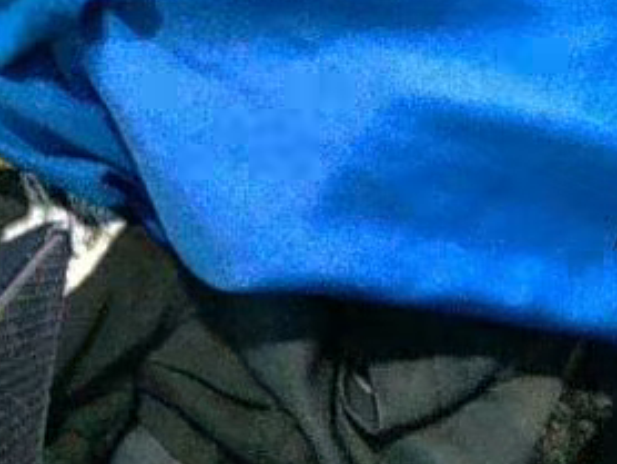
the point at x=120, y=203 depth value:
226 mm.
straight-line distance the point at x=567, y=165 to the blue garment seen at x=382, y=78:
46 mm.
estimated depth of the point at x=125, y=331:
226 mm.
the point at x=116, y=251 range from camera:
228 mm.
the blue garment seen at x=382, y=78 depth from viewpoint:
206 mm.
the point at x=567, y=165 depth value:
209 mm.
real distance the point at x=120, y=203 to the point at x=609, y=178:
118 mm.
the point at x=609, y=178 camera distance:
210 mm.
